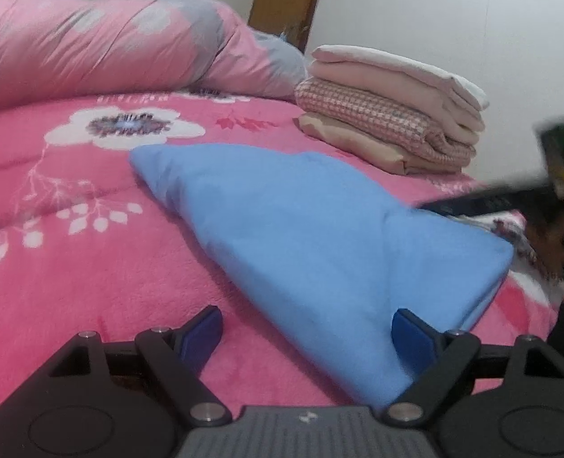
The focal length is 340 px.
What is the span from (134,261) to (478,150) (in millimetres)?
1392

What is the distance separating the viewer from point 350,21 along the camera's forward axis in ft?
5.368

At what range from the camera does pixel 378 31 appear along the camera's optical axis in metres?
1.496

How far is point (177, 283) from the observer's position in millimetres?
169

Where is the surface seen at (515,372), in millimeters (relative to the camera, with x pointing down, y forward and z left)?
(37, 64, -59)

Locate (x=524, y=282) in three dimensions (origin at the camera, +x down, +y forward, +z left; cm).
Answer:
(4.8, 24.0, -21.6)

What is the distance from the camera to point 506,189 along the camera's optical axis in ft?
0.733

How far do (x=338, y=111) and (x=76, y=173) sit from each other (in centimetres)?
43.5

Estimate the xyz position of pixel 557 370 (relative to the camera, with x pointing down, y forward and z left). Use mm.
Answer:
(38, 61, -73)

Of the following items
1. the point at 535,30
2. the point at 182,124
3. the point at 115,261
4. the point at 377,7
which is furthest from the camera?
the point at 377,7

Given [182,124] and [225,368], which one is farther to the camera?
[182,124]

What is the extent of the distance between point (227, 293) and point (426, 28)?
5.366 ft

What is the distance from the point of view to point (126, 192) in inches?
9.76

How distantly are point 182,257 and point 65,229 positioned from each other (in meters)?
0.086

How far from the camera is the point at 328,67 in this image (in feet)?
1.845

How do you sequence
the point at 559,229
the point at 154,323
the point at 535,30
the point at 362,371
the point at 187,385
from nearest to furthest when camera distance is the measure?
the point at 187,385 < the point at 362,371 < the point at 154,323 < the point at 559,229 < the point at 535,30

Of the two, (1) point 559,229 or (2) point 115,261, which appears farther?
(1) point 559,229

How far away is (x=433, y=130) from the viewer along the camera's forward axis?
0.457 m

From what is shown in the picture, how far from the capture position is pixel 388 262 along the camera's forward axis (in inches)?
7.07

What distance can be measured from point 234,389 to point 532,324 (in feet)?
0.733

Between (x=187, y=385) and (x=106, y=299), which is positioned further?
(x=106, y=299)

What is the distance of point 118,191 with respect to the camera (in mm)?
247

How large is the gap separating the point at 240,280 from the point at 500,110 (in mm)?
1388
